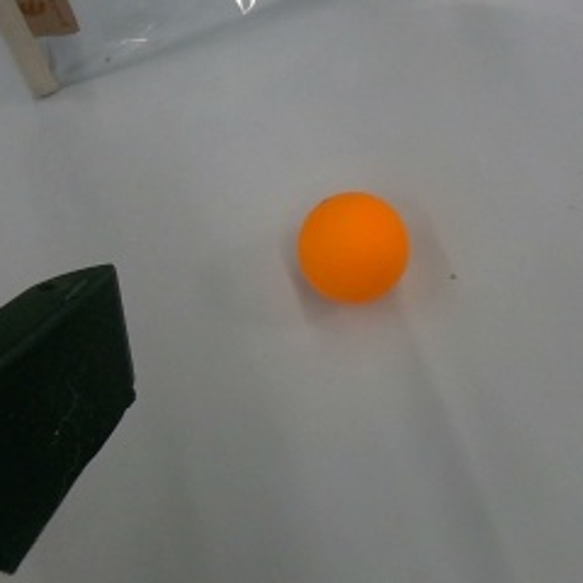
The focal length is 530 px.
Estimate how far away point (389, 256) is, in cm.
18.0
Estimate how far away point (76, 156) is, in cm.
22.4
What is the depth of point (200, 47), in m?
0.239
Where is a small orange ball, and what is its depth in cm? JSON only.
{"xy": [353, 246], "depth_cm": 17.7}
